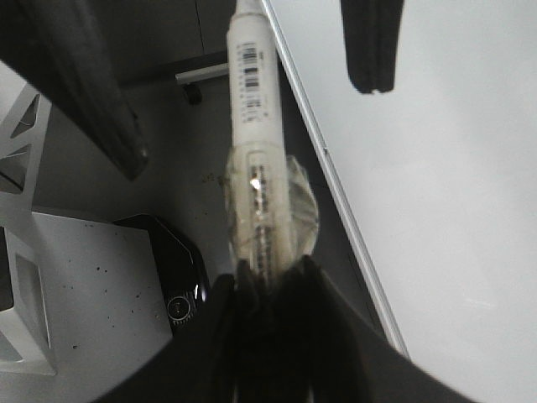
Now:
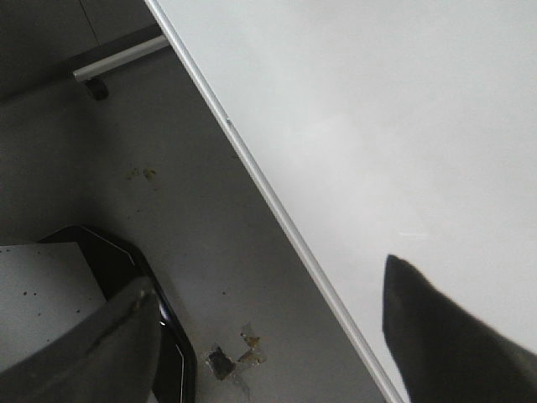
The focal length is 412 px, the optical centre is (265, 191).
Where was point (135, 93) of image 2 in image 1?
[226, 103]
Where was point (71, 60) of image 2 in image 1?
[177, 64]
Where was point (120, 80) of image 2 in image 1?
[215, 89]
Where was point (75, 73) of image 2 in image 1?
[177, 76]
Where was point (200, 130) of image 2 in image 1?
hidden
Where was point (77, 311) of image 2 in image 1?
[137, 296]
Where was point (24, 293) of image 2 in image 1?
[97, 268]
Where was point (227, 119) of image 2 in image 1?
[325, 148]
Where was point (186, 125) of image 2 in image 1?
hidden
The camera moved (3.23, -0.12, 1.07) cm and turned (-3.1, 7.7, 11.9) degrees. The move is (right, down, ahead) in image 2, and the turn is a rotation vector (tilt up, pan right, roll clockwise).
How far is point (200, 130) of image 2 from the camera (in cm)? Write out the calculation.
Same point in image 1: hidden, so can't triangulate
Depth ~ 121.8 cm
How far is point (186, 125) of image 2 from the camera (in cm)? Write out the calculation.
Same point in image 1: hidden, so can't triangulate
Depth ~ 121.9 cm
